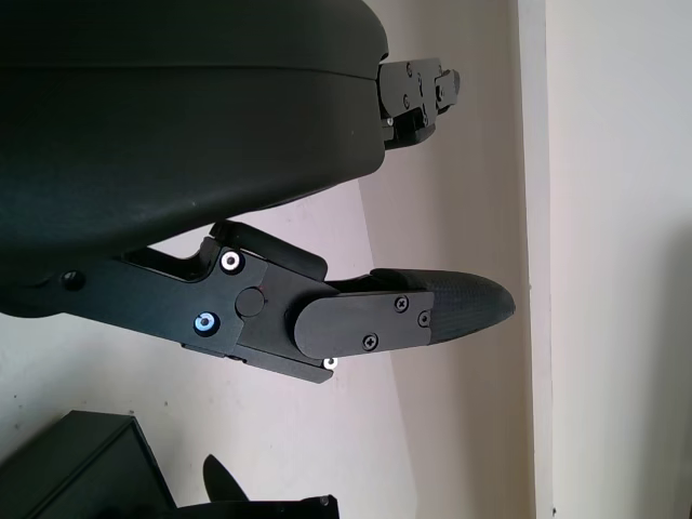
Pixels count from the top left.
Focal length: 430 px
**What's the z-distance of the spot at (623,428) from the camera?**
60.5 centimetres or so.

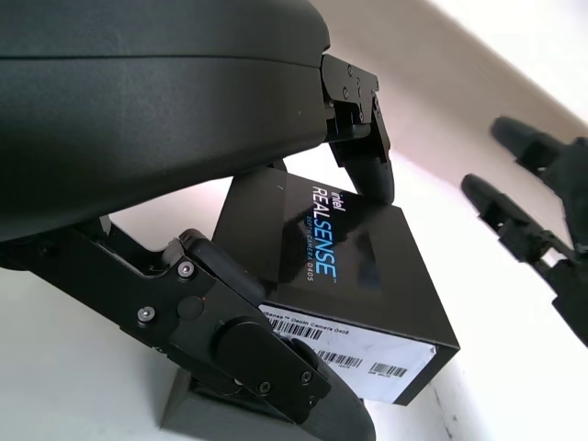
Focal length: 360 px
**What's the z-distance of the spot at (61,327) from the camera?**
15.5 centimetres or so.

